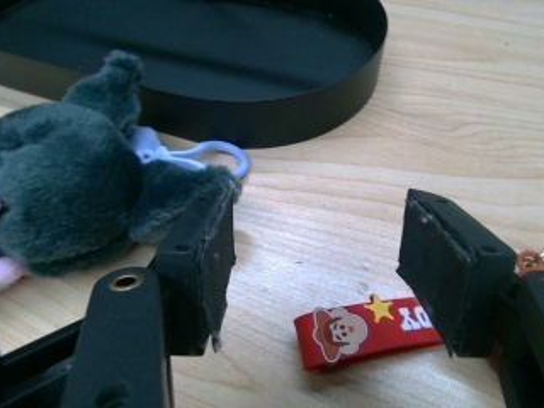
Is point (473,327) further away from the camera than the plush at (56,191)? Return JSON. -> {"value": false}
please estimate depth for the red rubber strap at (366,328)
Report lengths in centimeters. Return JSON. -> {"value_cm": 11.8}
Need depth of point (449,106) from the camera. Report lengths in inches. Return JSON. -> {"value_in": 8.0}
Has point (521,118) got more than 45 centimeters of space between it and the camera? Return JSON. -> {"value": false}
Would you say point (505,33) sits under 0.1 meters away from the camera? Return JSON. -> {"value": false}
